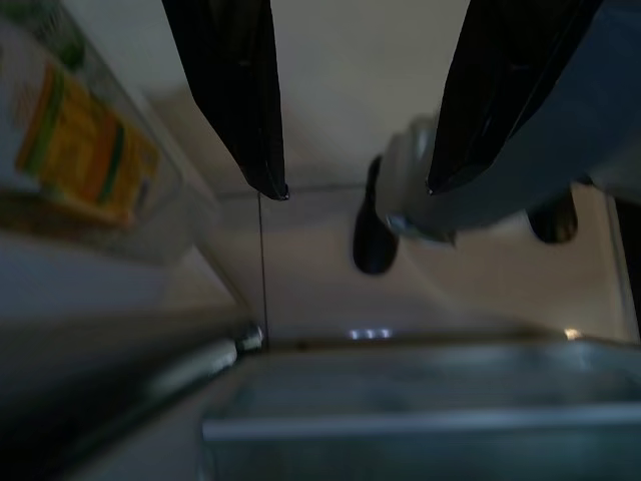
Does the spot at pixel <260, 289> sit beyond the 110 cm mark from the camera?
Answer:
No
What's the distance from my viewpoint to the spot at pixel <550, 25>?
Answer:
Approximately 6.5 cm
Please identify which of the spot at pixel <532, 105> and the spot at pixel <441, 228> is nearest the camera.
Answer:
The spot at pixel <532, 105>
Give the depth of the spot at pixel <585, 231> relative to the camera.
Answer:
Approximately 60.3 cm
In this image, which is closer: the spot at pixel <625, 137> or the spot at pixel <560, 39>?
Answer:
The spot at pixel <560, 39>
